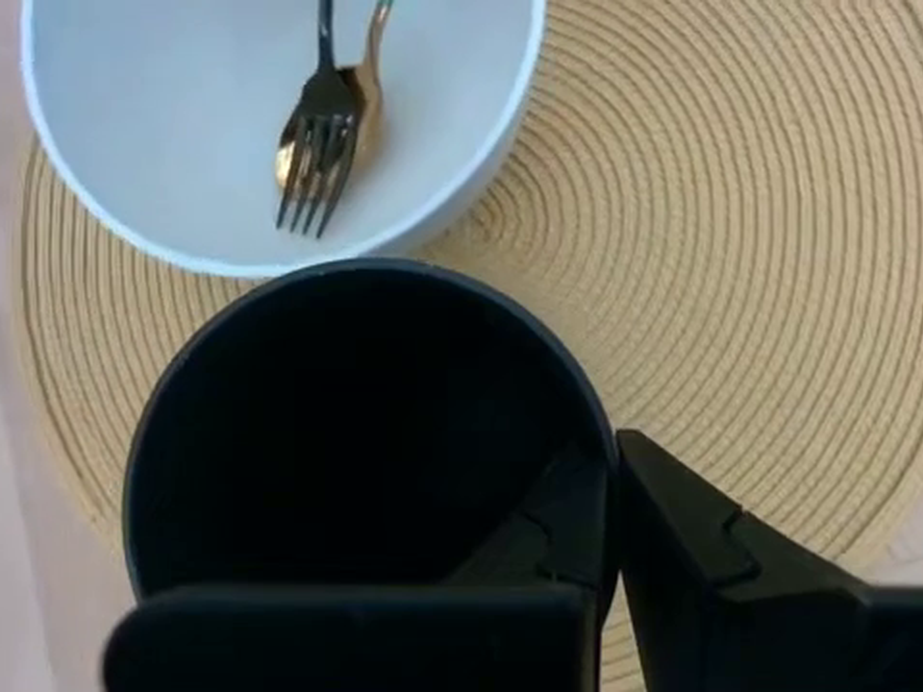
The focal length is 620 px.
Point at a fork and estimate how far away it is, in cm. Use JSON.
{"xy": [324, 122], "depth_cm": 21.6}
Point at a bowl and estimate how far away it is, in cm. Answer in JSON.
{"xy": [162, 77], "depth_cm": 20.9}
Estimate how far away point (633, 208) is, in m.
0.227
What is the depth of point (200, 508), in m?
0.110
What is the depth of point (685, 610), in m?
0.066
